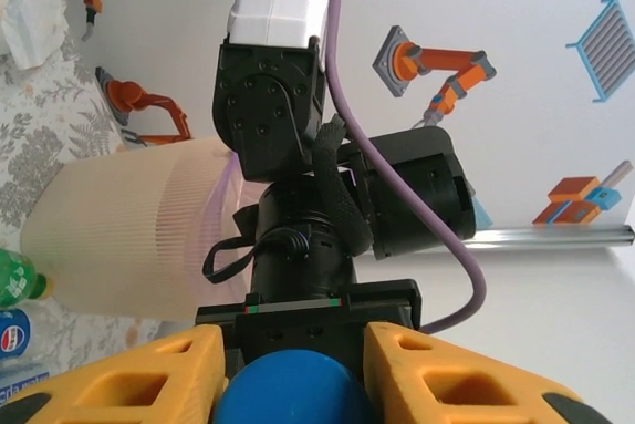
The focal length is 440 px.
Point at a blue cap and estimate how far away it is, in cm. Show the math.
Location: (295, 401)
Edges: (220, 401), (368, 401)
Span in the image = 368 − 220 = 148 px
Physical span ≈ 2.6 cm
Depth = focal length × physical span ÷ span in the image = 440 × 2.6 ÷ 148 = 7.7 cm
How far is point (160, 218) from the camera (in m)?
0.522
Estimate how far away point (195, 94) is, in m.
0.812
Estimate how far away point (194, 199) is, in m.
0.520
